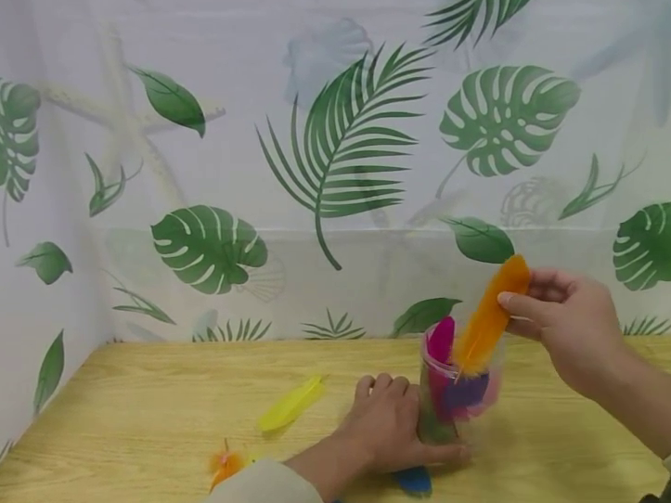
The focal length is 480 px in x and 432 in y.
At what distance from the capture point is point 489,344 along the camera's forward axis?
1.328ft

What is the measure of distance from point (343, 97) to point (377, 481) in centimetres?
45.0

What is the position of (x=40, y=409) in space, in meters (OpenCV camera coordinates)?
(-0.355, 0.213, 0.626)

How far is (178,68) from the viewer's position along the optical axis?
0.535 meters

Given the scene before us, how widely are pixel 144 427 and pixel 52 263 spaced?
24.5cm

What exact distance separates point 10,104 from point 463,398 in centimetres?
58.2

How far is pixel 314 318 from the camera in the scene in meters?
0.697

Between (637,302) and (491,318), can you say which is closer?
(491,318)

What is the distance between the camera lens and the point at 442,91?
19.79 inches

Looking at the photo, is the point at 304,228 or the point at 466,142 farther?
the point at 304,228

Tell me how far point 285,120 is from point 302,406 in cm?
37.2

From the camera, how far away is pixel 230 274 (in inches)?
26.43

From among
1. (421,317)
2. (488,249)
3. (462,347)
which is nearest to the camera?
(462,347)

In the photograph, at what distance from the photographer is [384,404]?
496 millimetres

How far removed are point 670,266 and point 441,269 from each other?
305mm

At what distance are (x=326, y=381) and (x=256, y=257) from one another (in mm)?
202

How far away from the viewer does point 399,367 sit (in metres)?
0.630

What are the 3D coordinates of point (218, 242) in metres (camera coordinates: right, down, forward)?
(-0.149, -0.013, 0.645)

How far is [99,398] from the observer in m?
0.643

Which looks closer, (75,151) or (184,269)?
(75,151)

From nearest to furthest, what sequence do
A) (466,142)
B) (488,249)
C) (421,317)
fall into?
1. (466,142)
2. (488,249)
3. (421,317)

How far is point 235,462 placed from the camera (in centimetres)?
53.0

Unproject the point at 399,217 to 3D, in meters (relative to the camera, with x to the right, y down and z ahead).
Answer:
(0.080, -0.046, 0.588)
